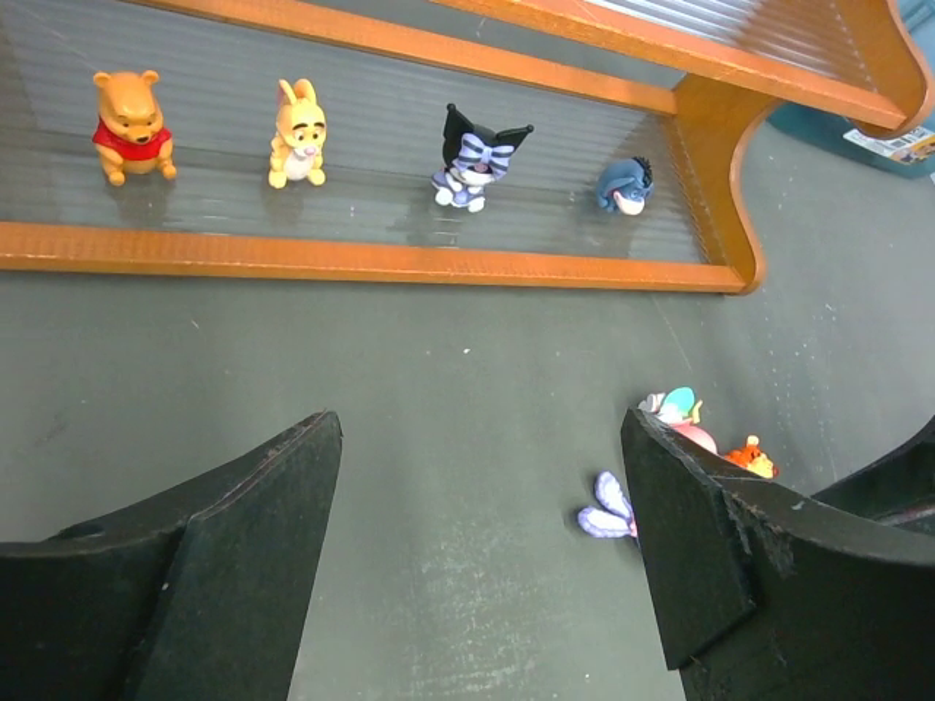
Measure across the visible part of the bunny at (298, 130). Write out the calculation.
True size ≈ 5.0 cm
Edges: (297, 179), (300, 78)
Size in the image = √((300 - 297)² + (179 - 78)²) = 101 px
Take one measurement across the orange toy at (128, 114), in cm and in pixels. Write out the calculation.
True size ≈ 4.6 cm
Edges: (123, 73), (136, 173)
Size in the image = √((136 - 123)² + (173 - 73)²) = 101 px
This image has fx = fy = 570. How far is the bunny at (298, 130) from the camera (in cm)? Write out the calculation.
Depth = focal length × true size / size in the image = 570 × 5.0 / 101 = 28.2 cm
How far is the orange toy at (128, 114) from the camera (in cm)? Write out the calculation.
Depth = focal length × true size / size in the image = 570 × 4.6 / 101 = 26.0 cm
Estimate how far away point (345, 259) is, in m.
0.297
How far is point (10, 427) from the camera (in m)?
0.231
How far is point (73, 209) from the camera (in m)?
0.265
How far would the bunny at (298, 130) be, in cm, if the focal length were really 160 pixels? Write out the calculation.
Depth = focal length × true size / size in the image = 160 × 5.0 / 101 = 7.9 cm
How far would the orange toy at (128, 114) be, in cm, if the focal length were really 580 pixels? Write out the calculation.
Depth = focal length × true size / size in the image = 580 × 4.6 / 101 = 26.4 cm
